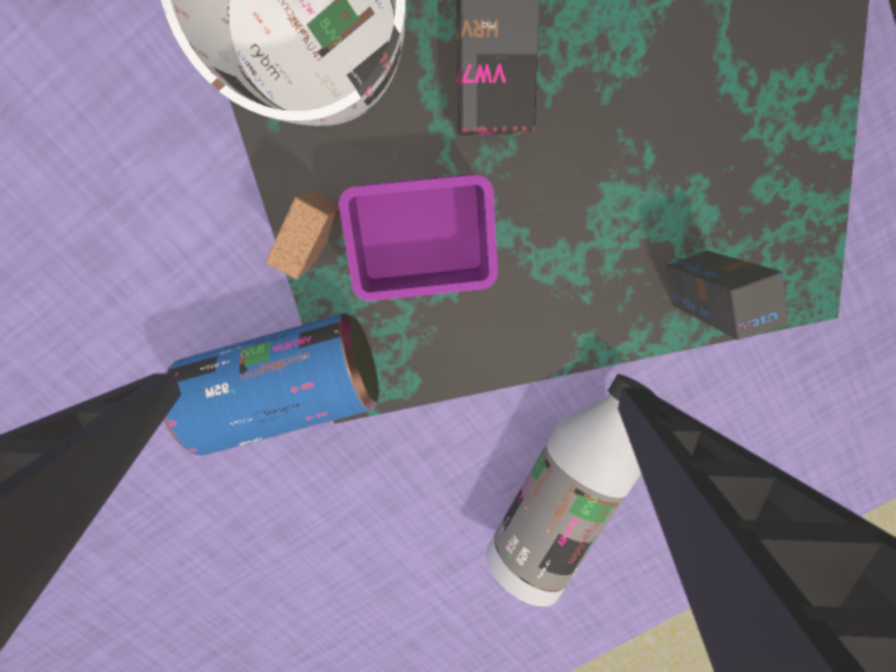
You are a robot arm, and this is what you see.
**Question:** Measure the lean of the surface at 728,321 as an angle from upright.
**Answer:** 1 deg

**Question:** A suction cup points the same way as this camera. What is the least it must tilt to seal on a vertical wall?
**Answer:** 70 deg

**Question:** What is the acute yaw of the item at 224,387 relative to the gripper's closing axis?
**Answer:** 16 deg

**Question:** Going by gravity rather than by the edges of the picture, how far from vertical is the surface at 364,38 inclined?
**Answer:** 90 deg

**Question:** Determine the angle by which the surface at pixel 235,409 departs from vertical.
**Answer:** 85 deg

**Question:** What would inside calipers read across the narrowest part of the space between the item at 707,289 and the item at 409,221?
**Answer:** 12.9 centimeters

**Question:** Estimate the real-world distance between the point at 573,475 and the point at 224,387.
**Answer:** 23.3 centimeters

